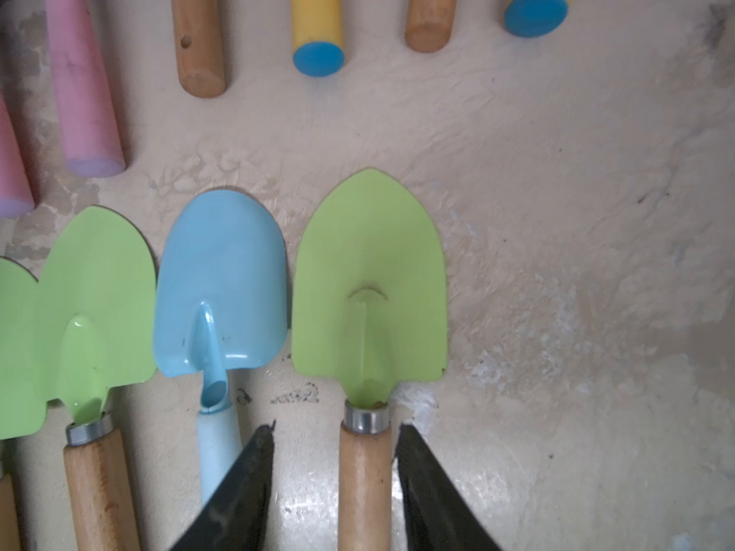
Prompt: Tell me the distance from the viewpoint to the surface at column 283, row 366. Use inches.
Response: About 6.1 inches.

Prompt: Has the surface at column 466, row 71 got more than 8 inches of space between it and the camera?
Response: No.

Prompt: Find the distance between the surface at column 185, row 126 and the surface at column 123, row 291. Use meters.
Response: About 0.093 meters.

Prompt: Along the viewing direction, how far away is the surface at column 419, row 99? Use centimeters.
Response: About 16.2 centimeters.

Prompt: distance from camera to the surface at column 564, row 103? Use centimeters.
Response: About 15.9 centimeters.

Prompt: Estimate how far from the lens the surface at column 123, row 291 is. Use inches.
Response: About 6.2 inches.

